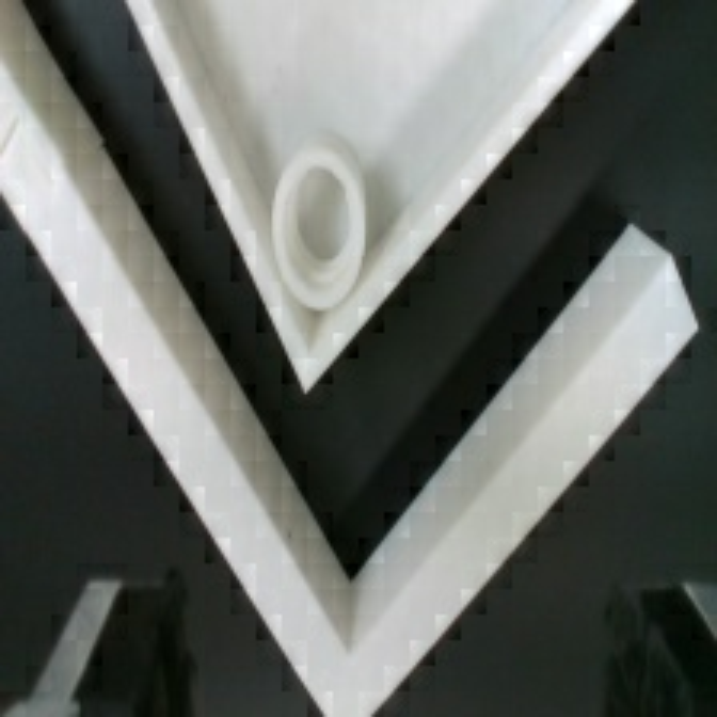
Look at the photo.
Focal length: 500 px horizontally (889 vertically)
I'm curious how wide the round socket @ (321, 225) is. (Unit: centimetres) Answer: About 3.2 cm.
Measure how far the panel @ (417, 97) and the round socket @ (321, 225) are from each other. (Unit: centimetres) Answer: Roughly 4.6 cm in a straight line.
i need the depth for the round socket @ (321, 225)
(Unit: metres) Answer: The depth is 0.201 m.
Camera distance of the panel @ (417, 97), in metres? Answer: Estimated at 0.191 m.
